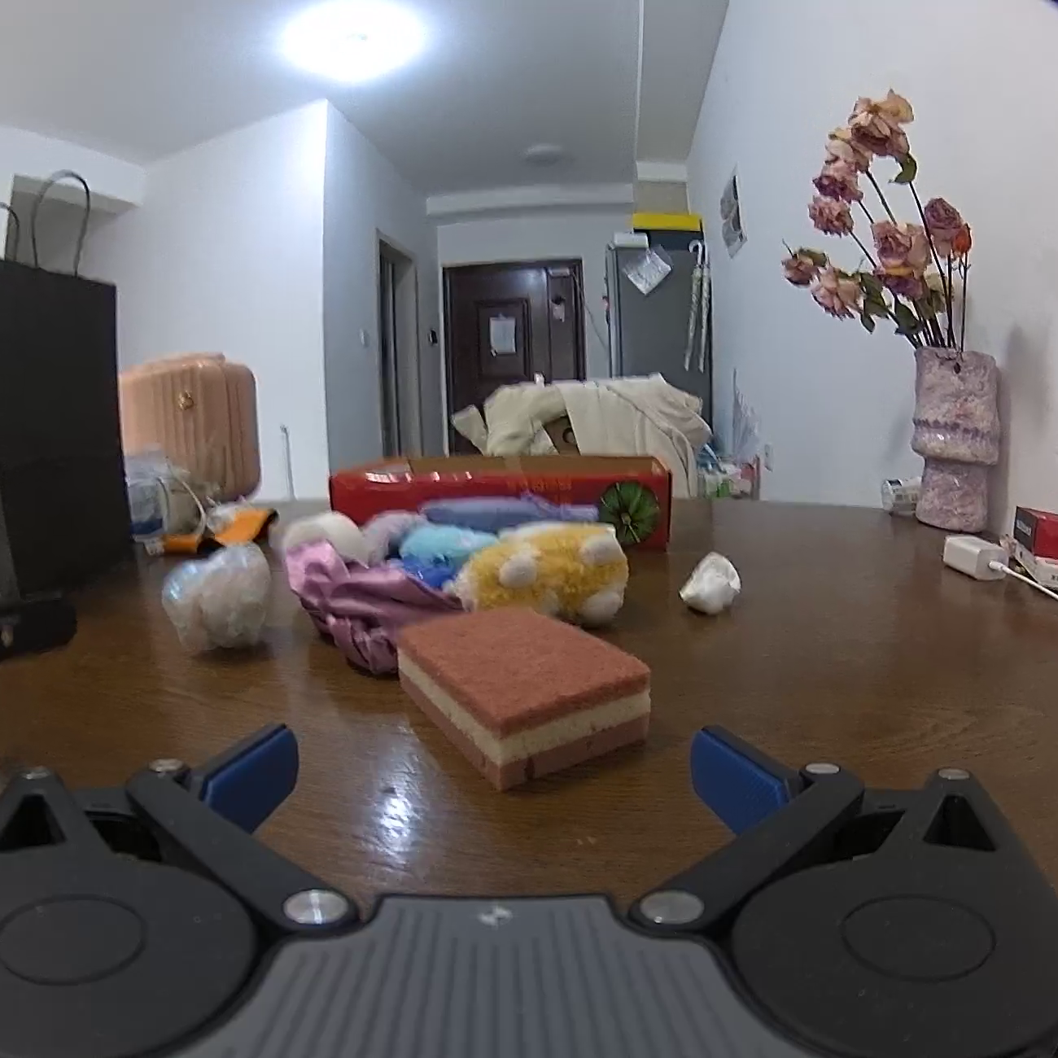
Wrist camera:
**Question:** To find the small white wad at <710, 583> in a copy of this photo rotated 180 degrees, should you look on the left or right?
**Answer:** left

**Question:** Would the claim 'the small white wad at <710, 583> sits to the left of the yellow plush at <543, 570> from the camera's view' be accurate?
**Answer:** no

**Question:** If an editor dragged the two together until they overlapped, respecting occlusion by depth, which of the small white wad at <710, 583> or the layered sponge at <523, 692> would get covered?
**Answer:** the small white wad

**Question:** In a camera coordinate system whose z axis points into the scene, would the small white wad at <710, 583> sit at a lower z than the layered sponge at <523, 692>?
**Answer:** no

